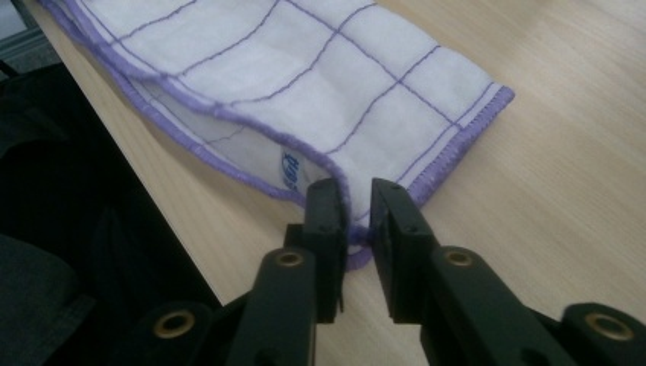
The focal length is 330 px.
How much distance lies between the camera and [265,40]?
0.590ft

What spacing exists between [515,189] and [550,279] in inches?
1.64

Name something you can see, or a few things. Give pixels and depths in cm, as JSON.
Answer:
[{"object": "cloth", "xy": [305, 84], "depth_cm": 16.6}]

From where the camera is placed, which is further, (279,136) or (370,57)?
(370,57)

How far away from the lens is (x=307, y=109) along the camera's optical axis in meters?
0.158

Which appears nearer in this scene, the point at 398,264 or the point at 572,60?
the point at 398,264

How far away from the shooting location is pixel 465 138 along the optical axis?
0.507 ft

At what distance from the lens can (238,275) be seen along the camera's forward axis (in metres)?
0.133

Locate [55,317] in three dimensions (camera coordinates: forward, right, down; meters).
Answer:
(0.186, -0.151, 0.076)

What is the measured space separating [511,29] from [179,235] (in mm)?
225

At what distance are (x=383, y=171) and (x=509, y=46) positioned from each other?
0.131 metres

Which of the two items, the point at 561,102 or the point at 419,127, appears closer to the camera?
the point at 419,127

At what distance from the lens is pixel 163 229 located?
236mm

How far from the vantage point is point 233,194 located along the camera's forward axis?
0.490ft

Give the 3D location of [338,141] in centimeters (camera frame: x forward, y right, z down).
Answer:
(14.6, 0.7, -1.8)

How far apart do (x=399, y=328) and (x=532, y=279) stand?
0.060 metres

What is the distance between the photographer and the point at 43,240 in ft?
0.724

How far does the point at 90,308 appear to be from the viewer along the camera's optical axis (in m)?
0.200
